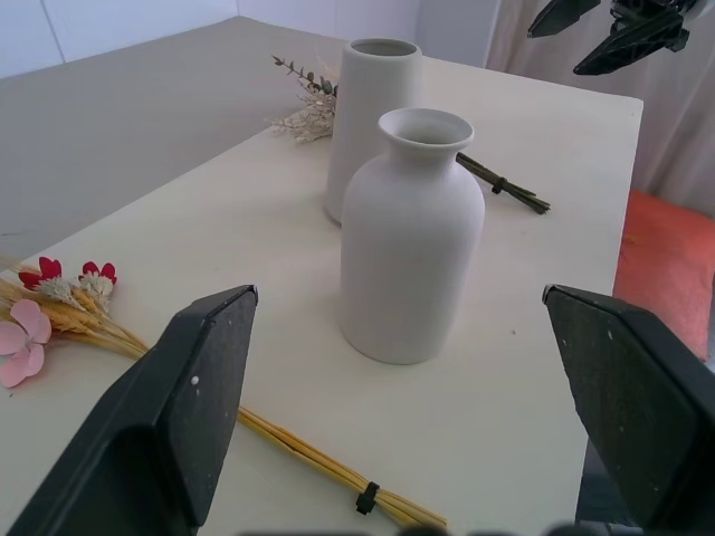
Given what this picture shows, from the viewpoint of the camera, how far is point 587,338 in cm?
8.6

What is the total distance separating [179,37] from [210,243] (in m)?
0.632

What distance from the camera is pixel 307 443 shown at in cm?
22.2

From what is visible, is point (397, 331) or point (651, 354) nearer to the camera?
point (651, 354)

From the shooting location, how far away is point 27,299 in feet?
0.845

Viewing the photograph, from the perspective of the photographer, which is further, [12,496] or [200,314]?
[12,496]

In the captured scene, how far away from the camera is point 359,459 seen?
0.732 feet

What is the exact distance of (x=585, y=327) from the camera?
86 millimetres

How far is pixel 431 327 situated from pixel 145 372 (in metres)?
0.204

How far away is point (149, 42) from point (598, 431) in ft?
2.923

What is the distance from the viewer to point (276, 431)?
0.226m

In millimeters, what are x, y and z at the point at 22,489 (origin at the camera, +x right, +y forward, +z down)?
(-159, 205, 104)

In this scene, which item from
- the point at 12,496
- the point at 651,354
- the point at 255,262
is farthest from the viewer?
the point at 255,262

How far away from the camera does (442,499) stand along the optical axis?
0.210 meters

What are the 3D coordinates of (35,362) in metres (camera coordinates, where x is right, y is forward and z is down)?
(-0.187, 0.250, 0.053)

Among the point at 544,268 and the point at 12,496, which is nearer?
the point at 12,496

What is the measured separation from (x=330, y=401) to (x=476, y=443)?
0.082 metres

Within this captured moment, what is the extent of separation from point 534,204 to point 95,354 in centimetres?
37.0

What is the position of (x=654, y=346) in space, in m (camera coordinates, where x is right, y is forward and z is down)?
(0.047, 0.068, 0.012)

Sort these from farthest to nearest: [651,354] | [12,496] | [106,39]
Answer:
1. [106,39]
2. [12,496]
3. [651,354]

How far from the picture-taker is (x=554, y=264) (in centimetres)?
34.9

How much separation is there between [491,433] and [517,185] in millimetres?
262

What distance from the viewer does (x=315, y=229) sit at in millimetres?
370
